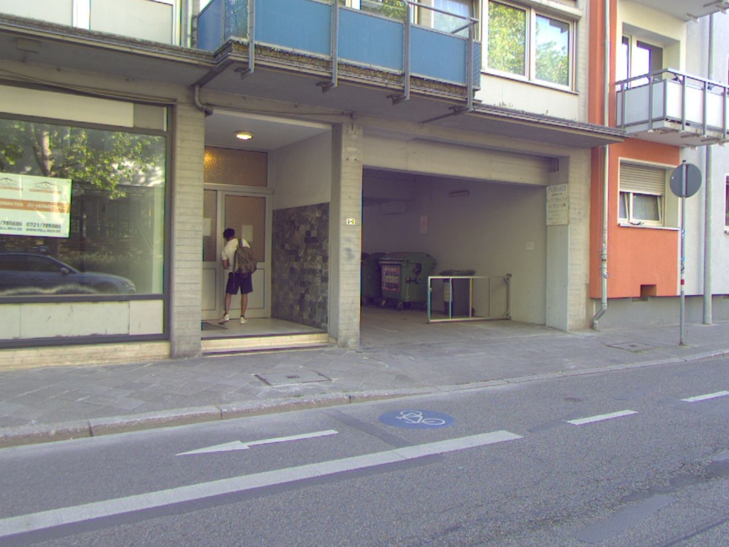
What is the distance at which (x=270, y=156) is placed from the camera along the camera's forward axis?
37.4 ft

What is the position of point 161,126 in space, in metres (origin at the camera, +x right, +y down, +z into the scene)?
(-2.72, -1.89, 7.97)

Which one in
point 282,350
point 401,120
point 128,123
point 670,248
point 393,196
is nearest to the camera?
point 128,123

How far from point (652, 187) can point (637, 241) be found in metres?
1.58

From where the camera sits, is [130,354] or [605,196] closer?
[130,354]

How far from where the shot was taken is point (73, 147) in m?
9.31

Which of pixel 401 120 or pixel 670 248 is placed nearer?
pixel 401 120

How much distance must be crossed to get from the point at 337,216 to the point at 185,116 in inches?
105

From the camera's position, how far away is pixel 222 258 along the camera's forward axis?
10.3m

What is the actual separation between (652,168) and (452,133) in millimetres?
6051

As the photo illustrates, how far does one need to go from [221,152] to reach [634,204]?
29.9ft

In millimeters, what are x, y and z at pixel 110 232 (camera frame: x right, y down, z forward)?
(-4923, -758, 11536)

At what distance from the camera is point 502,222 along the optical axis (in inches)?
546

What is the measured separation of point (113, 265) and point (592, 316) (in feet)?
31.0

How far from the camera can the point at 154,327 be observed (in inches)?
317

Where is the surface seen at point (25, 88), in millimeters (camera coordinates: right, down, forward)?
(-4101, -2144, 7098)

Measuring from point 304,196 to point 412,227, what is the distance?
22.2ft

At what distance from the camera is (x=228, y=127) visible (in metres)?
9.76

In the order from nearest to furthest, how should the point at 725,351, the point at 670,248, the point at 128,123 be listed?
the point at 128,123
the point at 725,351
the point at 670,248

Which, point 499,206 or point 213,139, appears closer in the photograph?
point 213,139

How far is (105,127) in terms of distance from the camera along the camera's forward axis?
765 cm

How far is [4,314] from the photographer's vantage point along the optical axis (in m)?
7.08

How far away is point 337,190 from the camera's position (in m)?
9.40
